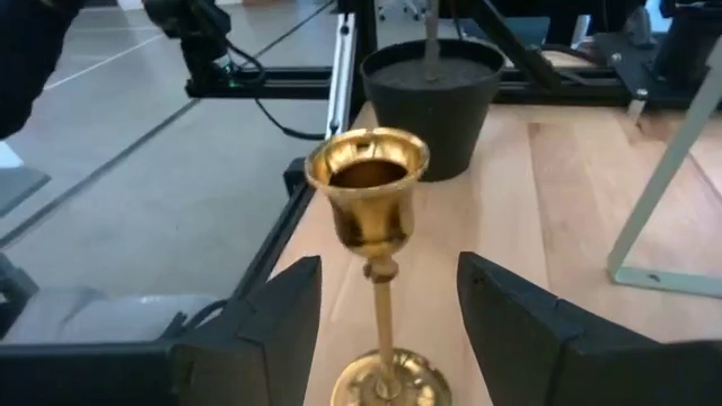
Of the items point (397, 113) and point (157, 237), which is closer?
point (397, 113)

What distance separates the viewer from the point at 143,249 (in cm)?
151.0

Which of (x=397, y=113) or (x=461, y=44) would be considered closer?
(x=397, y=113)

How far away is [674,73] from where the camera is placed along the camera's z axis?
0.389m

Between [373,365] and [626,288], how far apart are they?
17.4cm

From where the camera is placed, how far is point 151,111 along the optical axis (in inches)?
101.00

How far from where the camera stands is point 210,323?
0.063 m

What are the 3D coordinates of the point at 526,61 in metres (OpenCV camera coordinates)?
(0.189, -0.161, 0.406)

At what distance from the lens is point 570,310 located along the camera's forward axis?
69mm

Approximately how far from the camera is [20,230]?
66.46 inches

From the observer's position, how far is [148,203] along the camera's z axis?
175.3 cm

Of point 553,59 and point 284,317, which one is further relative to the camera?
point 553,59

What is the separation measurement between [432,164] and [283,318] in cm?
27.4

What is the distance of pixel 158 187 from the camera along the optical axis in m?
1.844

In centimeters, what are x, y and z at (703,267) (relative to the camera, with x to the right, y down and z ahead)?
(23.2, 4.2, 24.2)

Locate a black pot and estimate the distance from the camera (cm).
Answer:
[434,102], 27.0 cm

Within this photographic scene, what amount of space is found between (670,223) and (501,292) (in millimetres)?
282

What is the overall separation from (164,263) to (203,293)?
267 millimetres
